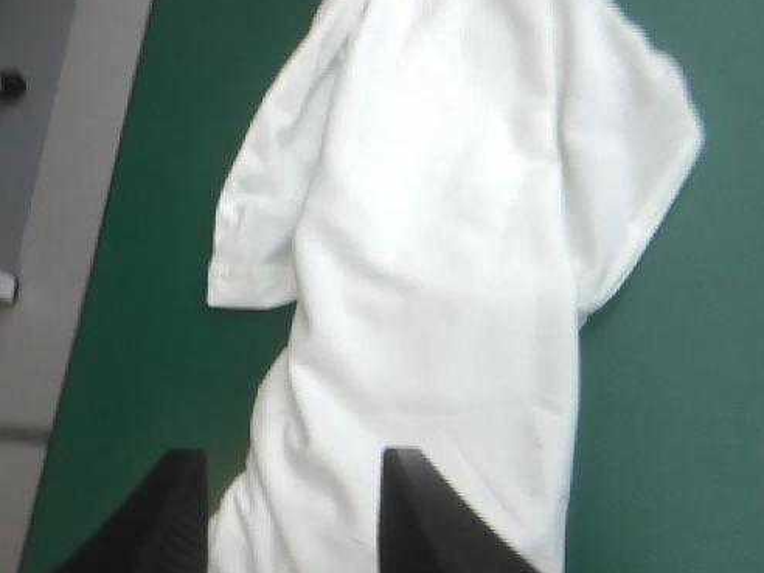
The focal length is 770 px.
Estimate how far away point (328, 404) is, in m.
0.37
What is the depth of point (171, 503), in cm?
9.6
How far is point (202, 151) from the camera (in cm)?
49.4
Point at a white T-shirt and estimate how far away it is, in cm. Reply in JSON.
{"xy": [452, 277], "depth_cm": 37.8}
